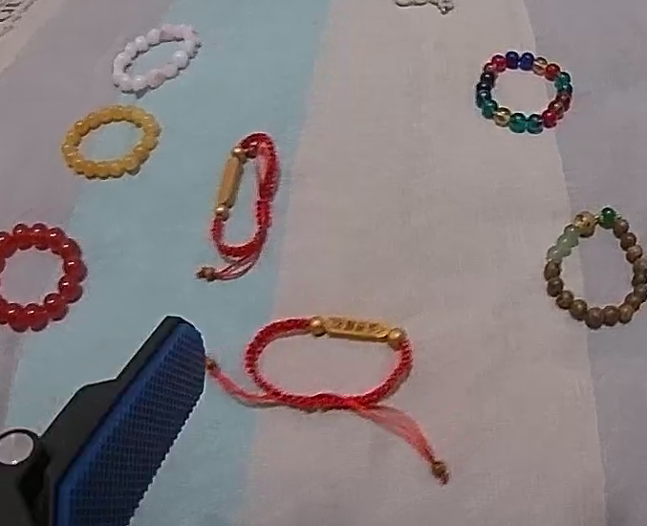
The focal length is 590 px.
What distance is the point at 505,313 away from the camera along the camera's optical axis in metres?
0.259

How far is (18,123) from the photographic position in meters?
0.406

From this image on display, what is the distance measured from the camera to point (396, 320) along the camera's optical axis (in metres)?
0.268

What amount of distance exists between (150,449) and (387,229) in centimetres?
21.6

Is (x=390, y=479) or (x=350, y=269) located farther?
(x=350, y=269)

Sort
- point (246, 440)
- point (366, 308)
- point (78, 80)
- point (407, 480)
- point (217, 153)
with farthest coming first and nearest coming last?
point (78, 80) > point (217, 153) > point (366, 308) > point (246, 440) > point (407, 480)

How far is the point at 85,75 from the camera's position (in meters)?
0.426

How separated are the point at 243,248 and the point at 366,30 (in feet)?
0.637

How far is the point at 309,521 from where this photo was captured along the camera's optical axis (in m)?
0.228

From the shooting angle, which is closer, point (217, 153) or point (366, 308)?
point (366, 308)

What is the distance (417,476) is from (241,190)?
0.180 meters

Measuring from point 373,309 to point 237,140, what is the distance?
0.143 metres

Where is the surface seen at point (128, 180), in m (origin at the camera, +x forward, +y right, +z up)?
(0.352, -0.123, 0.047)

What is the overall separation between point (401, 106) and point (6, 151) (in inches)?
11.47

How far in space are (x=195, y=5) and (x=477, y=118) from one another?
0.902ft

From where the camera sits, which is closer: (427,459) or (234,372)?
(427,459)

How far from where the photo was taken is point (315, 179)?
1.056 ft

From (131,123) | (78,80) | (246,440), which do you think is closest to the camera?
(246,440)

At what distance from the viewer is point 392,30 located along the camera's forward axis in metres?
0.388

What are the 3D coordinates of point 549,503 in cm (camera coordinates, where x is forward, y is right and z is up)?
(21.1, 8.4, -10.0)

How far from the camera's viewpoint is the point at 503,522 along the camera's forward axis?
0.695 ft

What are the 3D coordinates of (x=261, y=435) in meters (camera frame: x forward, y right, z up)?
(0.251, -0.029, -0.075)

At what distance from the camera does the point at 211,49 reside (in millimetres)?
411
